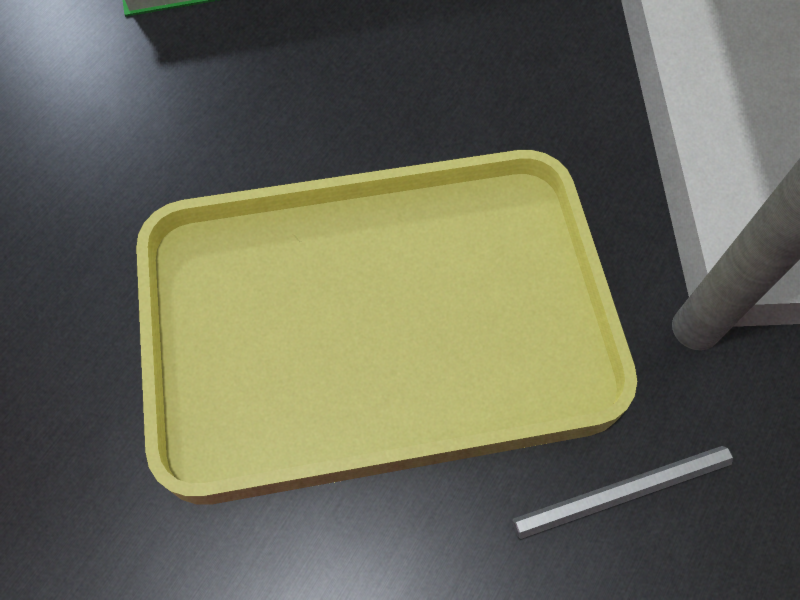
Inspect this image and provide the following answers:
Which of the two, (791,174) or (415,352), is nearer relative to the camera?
(791,174)

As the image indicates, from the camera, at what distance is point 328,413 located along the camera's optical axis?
22.4 cm

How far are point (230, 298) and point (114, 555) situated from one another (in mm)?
80

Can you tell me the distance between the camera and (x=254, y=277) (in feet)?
0.80

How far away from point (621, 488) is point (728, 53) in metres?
0.15

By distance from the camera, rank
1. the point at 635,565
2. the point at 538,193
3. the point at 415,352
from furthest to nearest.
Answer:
1. the point at 538,193
2. the point at 415,352
3. the point at 635,565

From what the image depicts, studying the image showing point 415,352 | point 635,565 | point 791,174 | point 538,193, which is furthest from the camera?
point 538,193

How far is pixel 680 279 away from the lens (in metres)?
0.25

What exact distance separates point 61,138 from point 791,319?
24.7 centimetres

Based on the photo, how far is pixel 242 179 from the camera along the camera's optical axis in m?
0.26

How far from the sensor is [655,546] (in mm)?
212

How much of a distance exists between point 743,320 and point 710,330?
0.02m

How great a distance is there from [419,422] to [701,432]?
0.08m

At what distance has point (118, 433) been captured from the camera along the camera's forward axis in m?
0.23

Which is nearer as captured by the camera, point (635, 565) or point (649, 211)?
point (635, 565)

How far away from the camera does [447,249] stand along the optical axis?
248 mm

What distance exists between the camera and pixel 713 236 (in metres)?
0.23

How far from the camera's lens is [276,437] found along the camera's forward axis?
0.726ft

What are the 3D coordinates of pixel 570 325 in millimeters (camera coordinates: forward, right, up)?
(237, 52, -8)

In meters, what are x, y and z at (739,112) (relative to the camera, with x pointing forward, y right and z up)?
(0.256, 0.112, 0.062)

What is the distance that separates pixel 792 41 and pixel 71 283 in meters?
0.26

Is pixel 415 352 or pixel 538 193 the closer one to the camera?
pixel 415 352

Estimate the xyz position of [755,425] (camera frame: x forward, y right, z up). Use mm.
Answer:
(227, 104, -37)
